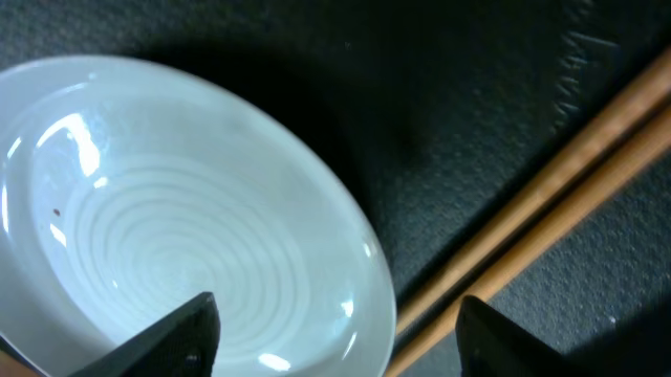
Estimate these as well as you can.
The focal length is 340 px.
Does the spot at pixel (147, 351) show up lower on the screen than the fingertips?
Yes.
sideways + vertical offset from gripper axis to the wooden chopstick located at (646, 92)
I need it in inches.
It's 3.5 inches right and 2.2 inches up.
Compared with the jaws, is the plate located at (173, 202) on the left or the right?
That's left.
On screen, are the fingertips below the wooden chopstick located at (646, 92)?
Yes.
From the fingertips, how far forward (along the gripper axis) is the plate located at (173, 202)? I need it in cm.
Around 5.4 centimeters to go.
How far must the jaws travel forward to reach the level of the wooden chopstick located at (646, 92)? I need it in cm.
Roughly 2.8 centimeters ahead of the tips.
